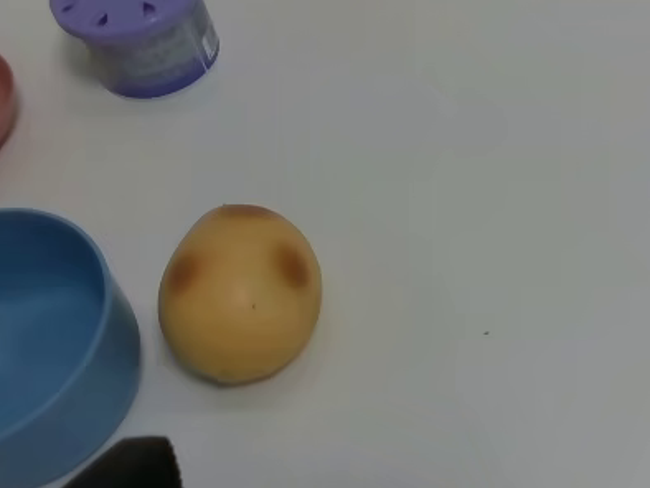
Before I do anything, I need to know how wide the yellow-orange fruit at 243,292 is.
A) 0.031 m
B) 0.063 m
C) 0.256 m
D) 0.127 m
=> B
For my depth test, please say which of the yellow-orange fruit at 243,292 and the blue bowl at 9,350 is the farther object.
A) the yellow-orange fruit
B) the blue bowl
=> B
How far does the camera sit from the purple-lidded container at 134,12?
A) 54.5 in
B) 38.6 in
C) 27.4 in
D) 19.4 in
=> D
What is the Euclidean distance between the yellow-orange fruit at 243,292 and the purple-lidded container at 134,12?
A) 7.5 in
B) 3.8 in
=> A
